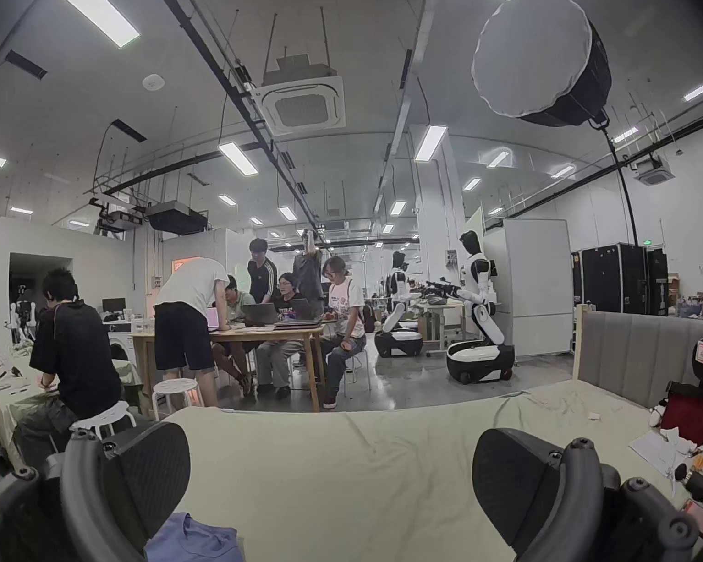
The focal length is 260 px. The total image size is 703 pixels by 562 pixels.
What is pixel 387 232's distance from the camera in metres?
8.503

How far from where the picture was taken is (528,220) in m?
2.782

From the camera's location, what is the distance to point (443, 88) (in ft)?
13.840

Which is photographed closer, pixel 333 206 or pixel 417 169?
pixel 417 169

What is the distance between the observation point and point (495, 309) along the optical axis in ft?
8.275

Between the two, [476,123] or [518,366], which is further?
[476,123]

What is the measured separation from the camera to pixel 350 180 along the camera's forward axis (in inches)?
322.18

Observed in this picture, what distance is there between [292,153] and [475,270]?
624.5cm

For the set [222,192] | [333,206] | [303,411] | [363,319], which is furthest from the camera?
[333,206]

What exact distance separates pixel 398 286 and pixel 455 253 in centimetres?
275.7

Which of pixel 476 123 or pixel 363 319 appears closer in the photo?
pixel 363 319

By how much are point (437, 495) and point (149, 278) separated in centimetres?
805.0

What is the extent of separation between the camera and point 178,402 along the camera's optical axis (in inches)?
51.51

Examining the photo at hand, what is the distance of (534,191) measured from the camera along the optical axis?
278.48 inches

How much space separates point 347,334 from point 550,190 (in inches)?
322.95

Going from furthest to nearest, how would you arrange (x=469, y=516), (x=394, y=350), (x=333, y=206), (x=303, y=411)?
(x=333, y=206)
(x=394, y=350)
(x=303, y=411)
(x=469, y=516)

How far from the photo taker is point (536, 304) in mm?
2740

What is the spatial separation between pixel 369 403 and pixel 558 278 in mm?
2814

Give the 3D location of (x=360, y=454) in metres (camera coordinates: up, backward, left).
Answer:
(-0.528, -0.682, -0.036)

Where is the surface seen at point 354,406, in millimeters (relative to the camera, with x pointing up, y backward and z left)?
(-1074, -2055, -33)

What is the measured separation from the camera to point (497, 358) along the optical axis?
7.382 feet

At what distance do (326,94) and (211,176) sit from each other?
5871 millimetres

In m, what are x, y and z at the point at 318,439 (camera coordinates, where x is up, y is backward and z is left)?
(-0.544, -0.777, 0.106)
